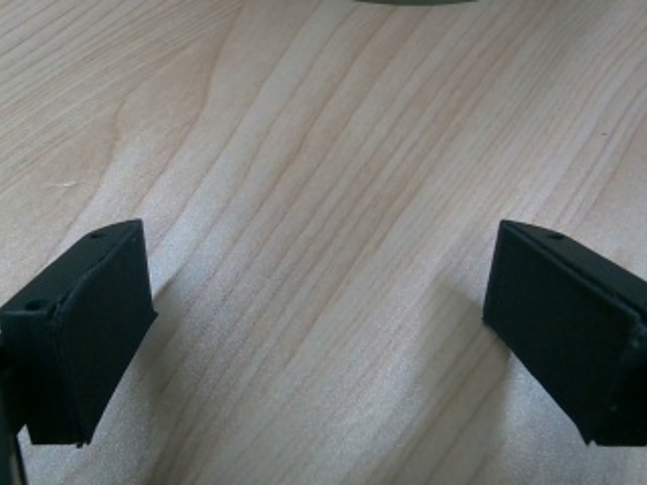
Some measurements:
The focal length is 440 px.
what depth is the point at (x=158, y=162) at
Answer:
4.6 in
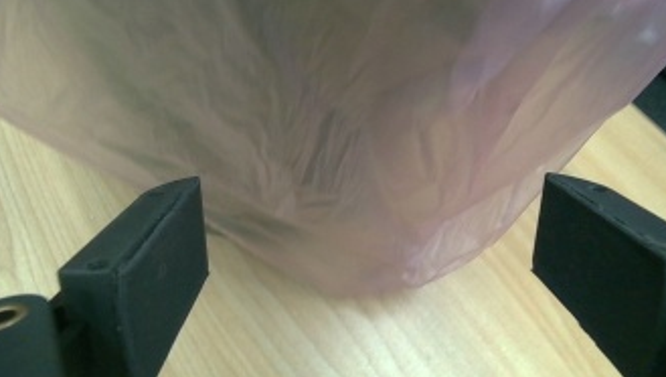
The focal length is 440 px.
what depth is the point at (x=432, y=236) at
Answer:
7.8 in
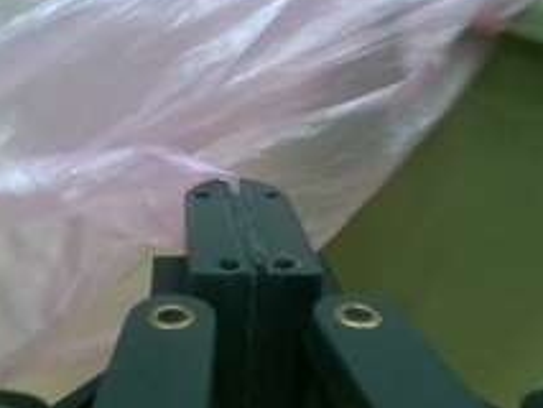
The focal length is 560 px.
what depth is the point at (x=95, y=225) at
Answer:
5.3 in
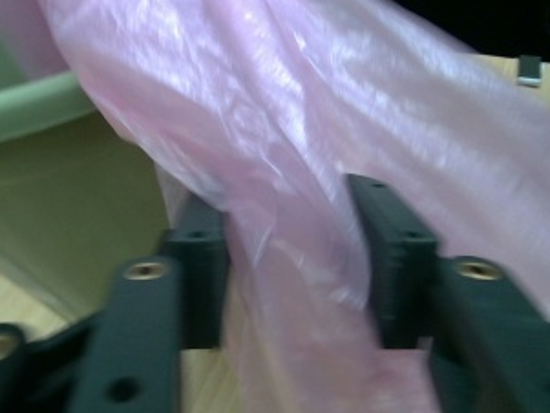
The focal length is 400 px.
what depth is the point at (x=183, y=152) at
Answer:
3.9 in
